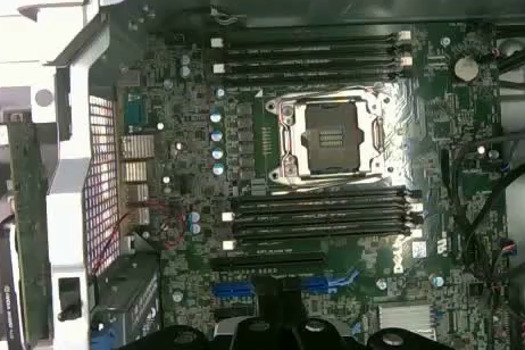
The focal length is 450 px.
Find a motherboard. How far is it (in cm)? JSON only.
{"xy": [284, 151], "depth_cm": 35.8}
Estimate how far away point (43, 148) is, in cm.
34.8
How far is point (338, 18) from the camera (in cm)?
34.2
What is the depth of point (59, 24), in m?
0.213
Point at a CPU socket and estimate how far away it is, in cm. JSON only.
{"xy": [332, 134], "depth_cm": 36.0}
